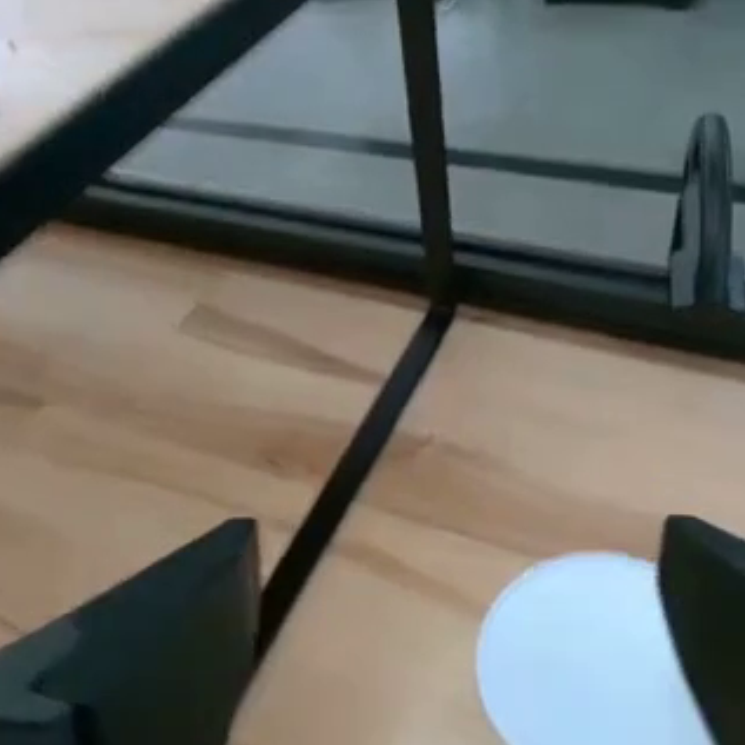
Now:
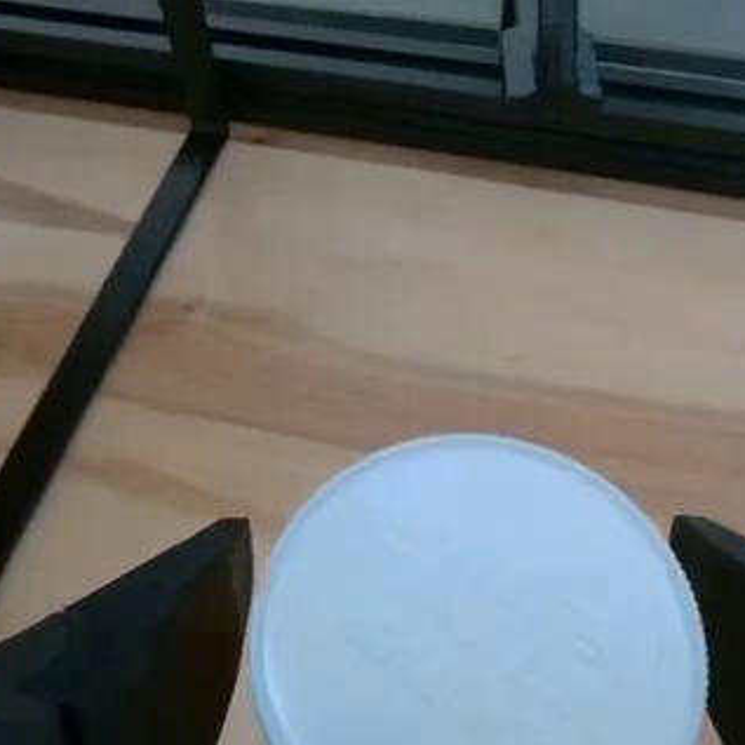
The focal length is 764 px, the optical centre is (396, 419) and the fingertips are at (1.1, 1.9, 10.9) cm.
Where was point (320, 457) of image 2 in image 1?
[513, 561]
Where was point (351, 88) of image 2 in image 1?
[552, 288]
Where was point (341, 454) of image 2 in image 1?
[526, 561]
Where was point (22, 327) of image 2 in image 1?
[305, 447]
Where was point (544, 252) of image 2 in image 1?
[696, 423]
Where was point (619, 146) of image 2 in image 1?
out of view
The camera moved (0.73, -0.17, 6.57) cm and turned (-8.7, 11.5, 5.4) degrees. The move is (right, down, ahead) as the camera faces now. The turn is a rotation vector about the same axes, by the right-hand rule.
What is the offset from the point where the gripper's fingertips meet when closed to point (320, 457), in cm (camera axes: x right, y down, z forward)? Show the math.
Match in image 1: (513, 561)
Lens distortion: small
With the camera's turn undone = (513, 561) rotated by (8.7, -11.5, -5.4) degrees = (365, 438)
Shift in x = 365 − 320 = 45 px
Pixels from centre = 365 − 396 = -31 px
Depth = (focal length × move right − pixels from centre × move ahead) ÷ shift = (764 × 0.73 − (-31) × 6.57) ÷ 45 = (557.72 − (-203.67)) ÷ 45 = 761.39 ÷ 45 = 16.9 cm
Right of the camera = (x − centre x) × depth ÷ focal length = (320 − 396) × 16.9 ÷ 764 = -1.7 cm
Down from the camera = (y − centre y) × depth ÷ focal length = (457 − 419) × 16.9 ÷ 764 = 0.8 cm
Offset = (right, down, depth) − fingertips = (-1.7, 0.8, 16.9) − (1.1, 1.9, 10.9) = (-2.8, -1.1, 6.0) cm
Would closing now pinch that exact spot? no
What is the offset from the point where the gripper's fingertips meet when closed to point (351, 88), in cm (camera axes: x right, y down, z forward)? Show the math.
Match in image 1: (552, 288)
Lens distortion: small
With the camera's turn undone = (552, 288) rotated by (8.7, -11.5, -5.4) degrees = (381, 161)
Shift in y = 161 − 88 = 73 px
Pixels from centre = 161 − 419 = -258 px
Depth = (focal length × move down − pixels from centre × move ahead) ÷ shift = (764 × (-0.17) − (-258) × 6.57) ÷ 73 = (-129.88 − (-1695.06)) ÷ 73 = 1565.18 ÷ 73 = 21.4 cm
Right of the camera = (x − centre x) × depth ÷ focal length = (351 − 396) × 21.4 ÷ 764 = -1.3 cm
Down from the camera = (y − centre y) × depth ÷ focal length = (88 − 419) × 21.4 ÷ 764 = -9.3 cm
Offset = (right, down, depth) − fingertips = (-1.3, -9.3, 21.4) − (1.1, 1.9, 10.9) = (-2.4, -11.2, 10.5) cm
Would closing now pinch that exact spot? no
